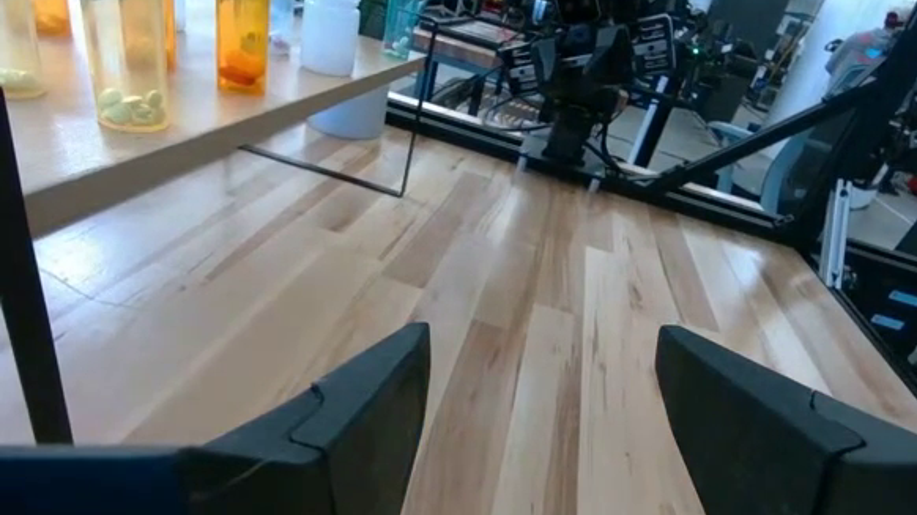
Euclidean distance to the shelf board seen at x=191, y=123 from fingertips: 7 in.
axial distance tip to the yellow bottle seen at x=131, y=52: 4 in.
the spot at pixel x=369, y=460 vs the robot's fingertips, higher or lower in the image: Lower.
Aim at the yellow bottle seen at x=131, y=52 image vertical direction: Up.
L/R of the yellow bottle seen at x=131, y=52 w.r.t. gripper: Left.
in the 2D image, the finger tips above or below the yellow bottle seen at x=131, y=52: Below.
